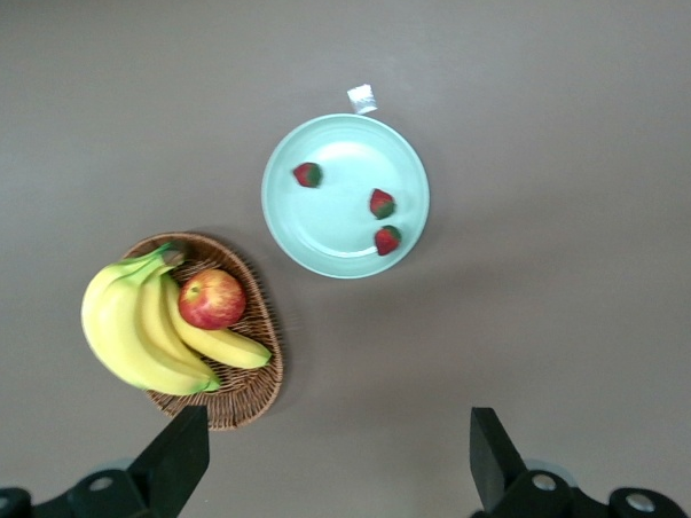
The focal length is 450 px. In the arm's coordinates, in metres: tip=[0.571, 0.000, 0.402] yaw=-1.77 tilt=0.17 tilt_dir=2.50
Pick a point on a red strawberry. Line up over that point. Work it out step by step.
Red strawberry: pixel (386, 236)
Going straight down, the gripper lands at: (384, 219)
Gap right in the picture ~ 0.003 m
Gap up in the picture ~ -0.016 m
Picture right, in the arm's axes = (cos(yaw), sin(yaw)) = (cos(-1.77), sin(-1.77)) = (-0.198, -0.980)
Picture up, in the arm's axes = (-sin(yaw), cos(yaw)) = (0.980, -0.198)
Move = gap right * picture right + gap up * picture up = 0.003 * (-0.198, -0.980) + (-0.016) * (0.980, -0.198) = (-0.016, 0.000) m
Goal = tip + move = (0.571, 0.000) + (-0.016, 0.000) = (0.555, 0.000) m
Length of the move = sqrt((-0.016)**2 + 0.000**2) = 0.016 m
Lined up already (within 0.02 m)? 0.016 < 0.02, so yes
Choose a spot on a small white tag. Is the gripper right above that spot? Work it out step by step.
Small white tag: pixel (361, 94)
Going straight down, the gripper lands at: (384, 219)
Gap right in the picture ~ -0.026 m
Gap up in the picture ~ 0.149 m
Picture right, in the arm's axes = (cos(yaw), sin(yaw)) = (cos(-1.77), sin(-1.77)) = (-0.198, -0.980)
Picture up, in the arm's axes = (-sin(yaw), cos(yaw)) = (0.980, -0.198)
Move = gap right * picture right + gap up * picture up = -0.026 * (-0.198, -0.980) + 0.149 * (0.980, -0.198) = (0.151, -0.004) m
Goal = tip + move = (0.571, 0.000) + (0.151, -0.004) = (0.722, -0.004) m
Length of the move = sqrt(0.151**2 + (-0.004)**2) = 0.151 m
Lined up (within 0.02 m)? 0.151 >= 0.02, so no
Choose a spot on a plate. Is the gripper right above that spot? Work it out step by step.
Plate: pixel (323, 226)
Going straight down, the gripper lands at: (384, 219)
Gap right in the picture ~ -0.076 m
Gap up in the picture ~ -0.008 m
Picture right, in the arm's axes = (cos(yaw), sin(yaw)) = (cos(-1.77), sin(-1.77)) = (-0.198, -0.980)
Picture up, in the arm's axes = (-sin(yaw), cos(yaw)) = (0.980, -0.198)
Move = gap right * picture right + gap up * picture up = -0.076 * (-0.198, -0.980) + (-0.008) * (0.980, -0.198) = (0.007, 0.076) m
Goal = tip + move = (0.571, 0.000) + (0.007, 0.076) = (0.578, 0.076) m
Length of the move = sqrt(0.007**2 + 0.076**2) = 0.076 m
Lined up (within 0.02 m)? 0.076 >= 0.02, so no
